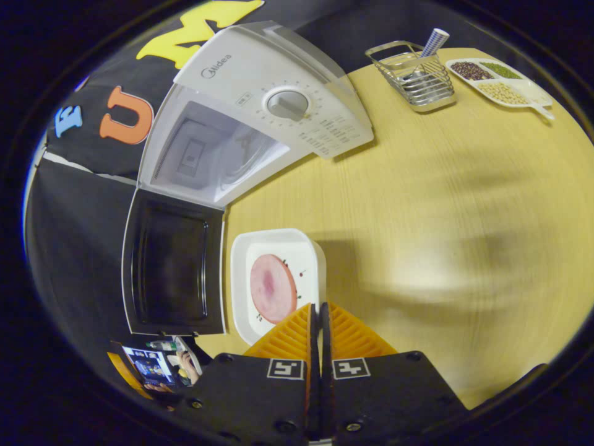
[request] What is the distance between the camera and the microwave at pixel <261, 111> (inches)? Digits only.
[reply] 6.2
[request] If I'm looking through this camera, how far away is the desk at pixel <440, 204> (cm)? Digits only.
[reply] 16.1
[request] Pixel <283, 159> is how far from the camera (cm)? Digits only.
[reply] 28.3
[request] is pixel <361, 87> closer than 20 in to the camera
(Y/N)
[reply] Y
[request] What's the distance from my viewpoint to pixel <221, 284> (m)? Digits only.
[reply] 0.395
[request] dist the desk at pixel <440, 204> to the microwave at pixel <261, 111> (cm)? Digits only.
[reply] 20.3
